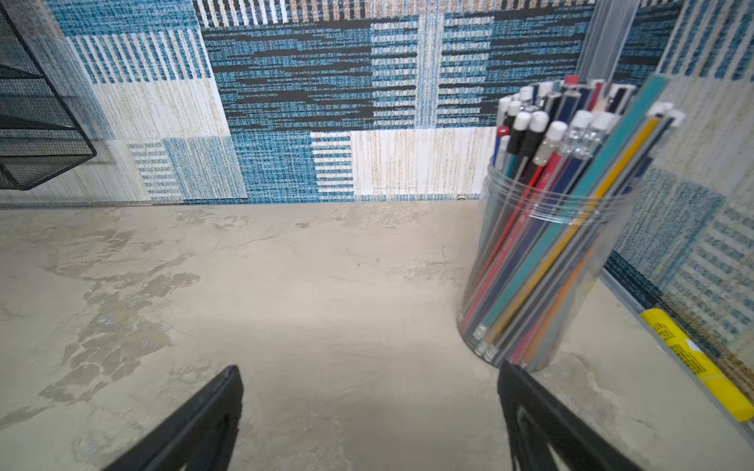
Operator: For alignment with the yellow tube at (658,319), would you move the gripper left or right?
Robot: Right
Operator: The yellow tube at (658,319): how far in front of the fingers, along the direction the hand points?
Robot: 155 mm
